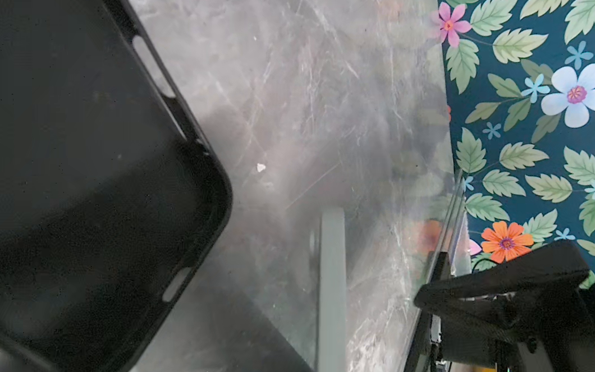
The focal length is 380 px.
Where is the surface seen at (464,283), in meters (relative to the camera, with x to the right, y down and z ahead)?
(0.080, 0.044, 0.172)

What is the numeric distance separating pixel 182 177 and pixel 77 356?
0.188ft

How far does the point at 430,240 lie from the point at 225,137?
353 millimetres

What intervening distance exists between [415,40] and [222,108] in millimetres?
315

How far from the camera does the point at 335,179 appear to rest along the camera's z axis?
0.234m

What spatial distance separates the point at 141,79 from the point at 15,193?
0.153 ft

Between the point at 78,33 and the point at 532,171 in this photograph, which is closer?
the point at 78,33

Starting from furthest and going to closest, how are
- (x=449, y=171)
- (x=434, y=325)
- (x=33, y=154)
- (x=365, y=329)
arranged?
1. (x=449, y=171)
2. (x=434, y=325)
3. (x=365, y=329)
4. (x=33, y=154)

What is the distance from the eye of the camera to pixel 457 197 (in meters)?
0.594

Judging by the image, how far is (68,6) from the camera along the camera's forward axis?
106 mm

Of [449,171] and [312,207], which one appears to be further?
[449,171]

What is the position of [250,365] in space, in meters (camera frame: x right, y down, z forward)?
(-0.020, 0.073, 0.164)

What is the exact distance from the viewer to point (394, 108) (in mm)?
337

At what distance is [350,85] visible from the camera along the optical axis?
0.837ft

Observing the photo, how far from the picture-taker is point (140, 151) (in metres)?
0.122

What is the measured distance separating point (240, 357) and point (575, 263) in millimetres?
158

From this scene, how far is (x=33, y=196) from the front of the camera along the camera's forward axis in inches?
3.86

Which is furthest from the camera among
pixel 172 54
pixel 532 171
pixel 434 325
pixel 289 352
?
pixel 532 171

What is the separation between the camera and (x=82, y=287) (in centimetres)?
10.7

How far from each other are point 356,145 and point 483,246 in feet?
1.807

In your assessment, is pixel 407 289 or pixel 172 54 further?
pixel 407 289

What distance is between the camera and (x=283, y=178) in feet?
0.612

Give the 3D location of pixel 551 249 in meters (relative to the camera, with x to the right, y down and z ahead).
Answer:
(0.125, 0.029, 0.172)
